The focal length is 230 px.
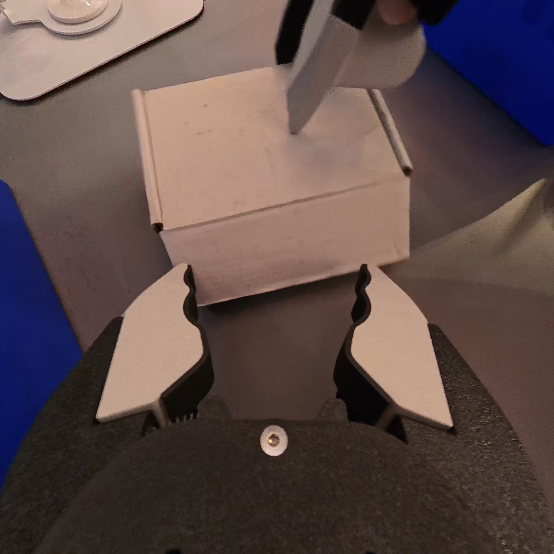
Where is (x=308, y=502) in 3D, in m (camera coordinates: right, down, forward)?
(0.006, 0.040, 0.041)

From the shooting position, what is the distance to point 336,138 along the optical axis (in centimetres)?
14.3

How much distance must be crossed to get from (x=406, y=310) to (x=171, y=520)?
9.1cm

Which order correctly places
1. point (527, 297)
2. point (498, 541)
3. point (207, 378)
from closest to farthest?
1. point (498, 541)
2. point (207, 378)
3. point (527, 297)

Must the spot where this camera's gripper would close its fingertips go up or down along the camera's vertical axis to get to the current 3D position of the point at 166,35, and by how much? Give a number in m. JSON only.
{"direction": "up", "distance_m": 0.247}

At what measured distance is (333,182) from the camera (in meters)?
0.14

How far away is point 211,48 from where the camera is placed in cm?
24.0

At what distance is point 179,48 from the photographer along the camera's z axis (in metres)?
0.24

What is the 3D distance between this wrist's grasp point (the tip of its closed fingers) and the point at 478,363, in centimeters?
15.6

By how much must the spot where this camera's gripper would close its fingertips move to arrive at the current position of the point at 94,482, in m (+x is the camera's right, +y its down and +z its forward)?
(-0.033, 0.047, -0.101)

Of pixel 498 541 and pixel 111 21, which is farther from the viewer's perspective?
pixel 111 21

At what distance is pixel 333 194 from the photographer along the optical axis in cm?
13.6

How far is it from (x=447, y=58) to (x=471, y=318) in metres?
0.25

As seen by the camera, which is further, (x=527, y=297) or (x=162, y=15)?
(x=162, y=15)

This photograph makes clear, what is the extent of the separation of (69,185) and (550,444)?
40.1cm

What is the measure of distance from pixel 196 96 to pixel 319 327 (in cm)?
17.6

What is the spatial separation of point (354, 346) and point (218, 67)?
29.3 cm

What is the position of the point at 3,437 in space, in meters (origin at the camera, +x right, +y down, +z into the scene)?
(-0.108, 0.063, 0.091)

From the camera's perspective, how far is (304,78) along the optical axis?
0.377ft

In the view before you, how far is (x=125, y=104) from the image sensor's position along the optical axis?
22.3 centimetres

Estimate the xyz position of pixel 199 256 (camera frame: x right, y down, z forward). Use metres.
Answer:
(-0.046, -0.012, 0.137)

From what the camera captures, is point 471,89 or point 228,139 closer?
point 228,139

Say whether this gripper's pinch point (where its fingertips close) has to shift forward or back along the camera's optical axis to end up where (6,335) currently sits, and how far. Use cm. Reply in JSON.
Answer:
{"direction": "back", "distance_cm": 2.6}

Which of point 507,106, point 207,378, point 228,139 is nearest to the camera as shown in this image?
point 207,378

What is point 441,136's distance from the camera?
0.682ft

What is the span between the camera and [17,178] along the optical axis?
0.20 m
